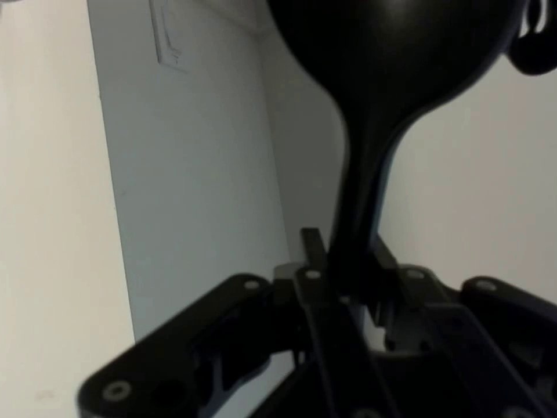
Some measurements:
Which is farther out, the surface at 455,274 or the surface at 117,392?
the surface at 455,274
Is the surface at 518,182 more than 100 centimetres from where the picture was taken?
no
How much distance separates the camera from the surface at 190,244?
64.6 centimetres
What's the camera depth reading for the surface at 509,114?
71.9 centimetres
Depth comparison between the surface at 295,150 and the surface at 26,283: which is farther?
the surface at 295,150
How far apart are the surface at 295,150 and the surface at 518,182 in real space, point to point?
41.9 centimetres
